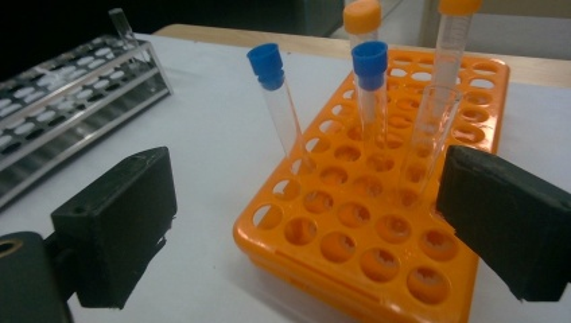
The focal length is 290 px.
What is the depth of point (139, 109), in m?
0.37
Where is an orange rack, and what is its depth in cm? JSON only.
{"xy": [373, 255], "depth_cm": 14.9}
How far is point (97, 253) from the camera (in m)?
0.06
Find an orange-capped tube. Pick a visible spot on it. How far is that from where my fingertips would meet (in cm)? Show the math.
Where the fingertips would meet: pixel (308, 178), depth: about 11.2 cm
Orange-capped tube: pixel (364, 14), depth: about 16.1 cm
Forward = object depth - fingertip depth = 16.1 - 11.2 = 4.9 cm
Right of the fingertips: about 3.5 cm
Down from the fingertips: about -8.8 cm
Straight-line distance = sqrt(forward^2 + right^2 + down^2) = sqrt(4.9^2 + 3.5^2 + (-8.8)^2) = 10.7 cm
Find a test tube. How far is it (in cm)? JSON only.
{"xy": [264, 57], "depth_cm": 14.2}
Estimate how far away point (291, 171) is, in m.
0.20
